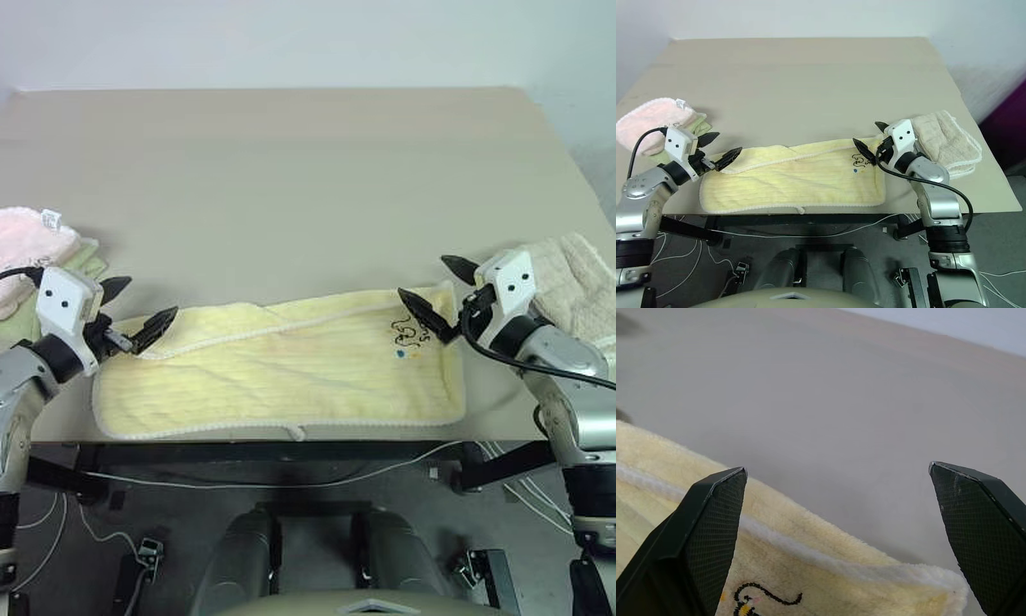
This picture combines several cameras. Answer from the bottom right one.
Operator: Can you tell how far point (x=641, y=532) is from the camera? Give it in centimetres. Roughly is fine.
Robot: 16
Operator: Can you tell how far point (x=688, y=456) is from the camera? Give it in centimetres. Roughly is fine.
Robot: 20
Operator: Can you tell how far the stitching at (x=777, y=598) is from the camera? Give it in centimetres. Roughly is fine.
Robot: 14
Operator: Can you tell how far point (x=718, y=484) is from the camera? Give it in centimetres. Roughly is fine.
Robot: 8
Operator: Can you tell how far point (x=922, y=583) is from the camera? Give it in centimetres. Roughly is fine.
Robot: 13
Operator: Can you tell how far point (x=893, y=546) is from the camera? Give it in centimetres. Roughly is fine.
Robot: 16
